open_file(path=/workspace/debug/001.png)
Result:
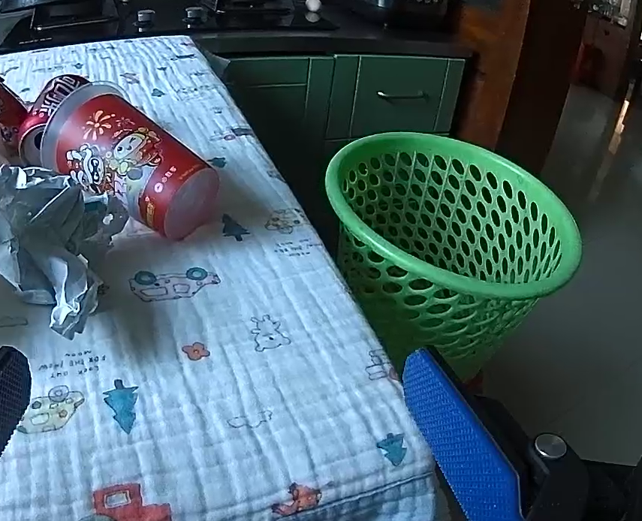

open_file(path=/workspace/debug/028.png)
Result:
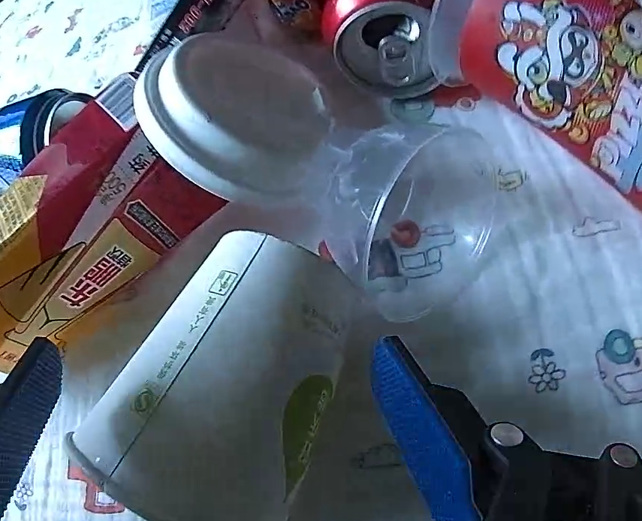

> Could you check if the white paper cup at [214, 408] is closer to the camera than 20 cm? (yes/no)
Yes.
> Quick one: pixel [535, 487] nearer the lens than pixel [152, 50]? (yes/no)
Yes.
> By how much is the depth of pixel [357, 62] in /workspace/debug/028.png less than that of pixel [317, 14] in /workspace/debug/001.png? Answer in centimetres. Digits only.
86.8
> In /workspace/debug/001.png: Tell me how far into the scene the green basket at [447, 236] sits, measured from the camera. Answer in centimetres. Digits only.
59.5
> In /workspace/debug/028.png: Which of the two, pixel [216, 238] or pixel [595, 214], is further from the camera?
pixel [216, 238]
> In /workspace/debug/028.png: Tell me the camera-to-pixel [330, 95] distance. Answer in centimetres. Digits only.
22.6
